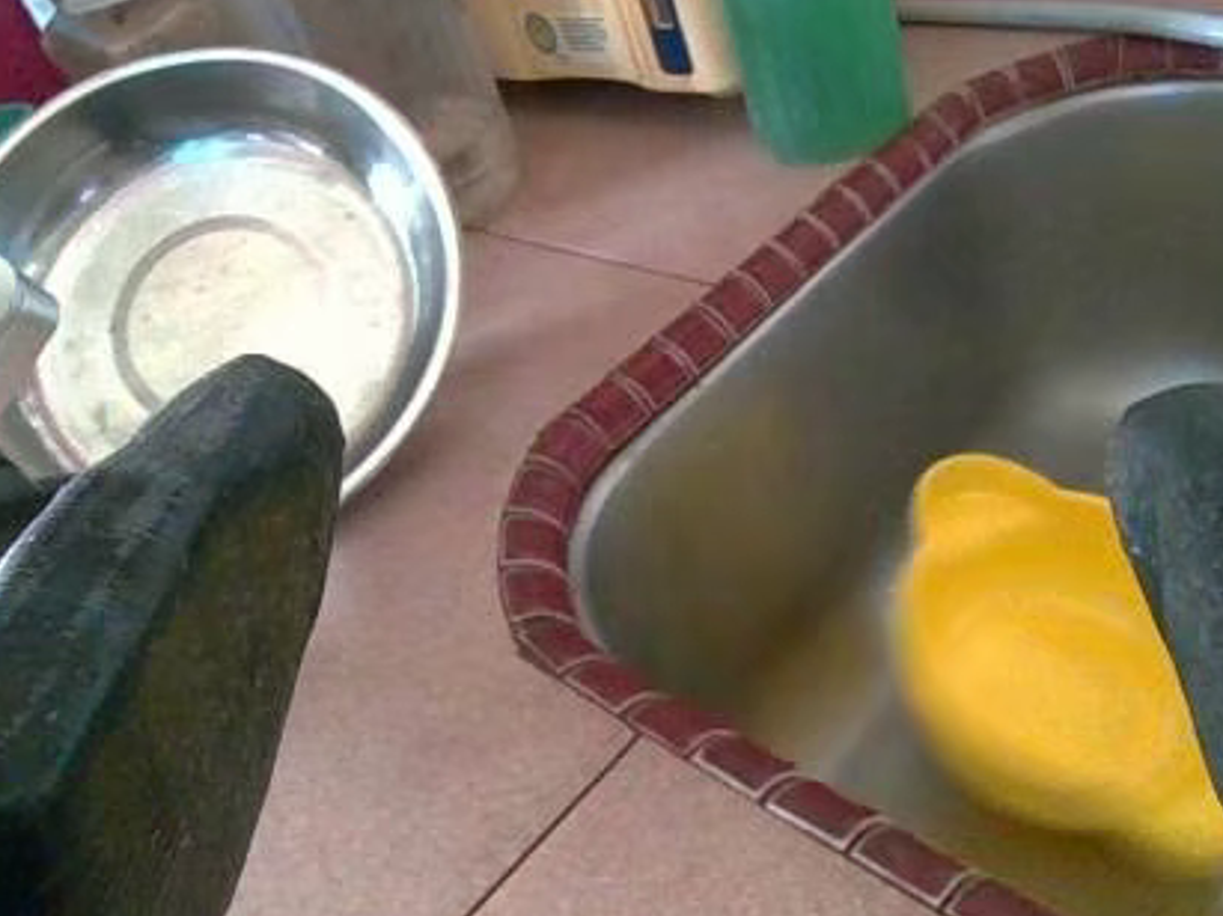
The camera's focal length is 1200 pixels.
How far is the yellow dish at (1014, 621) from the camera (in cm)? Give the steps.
Actual size ≈ 12.8 cm
Opposite edges: (950, 460), (1104, 844)
Size in the image = sqrt((1104 - 950)^2 + (844 - 460)^2) = 414 px
Depth = focal length * actual size / size in the image = 1200 * 12.8 / 414 = 37.1 cm
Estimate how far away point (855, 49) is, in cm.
41.4
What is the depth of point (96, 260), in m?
0.377
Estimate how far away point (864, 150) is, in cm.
43.2
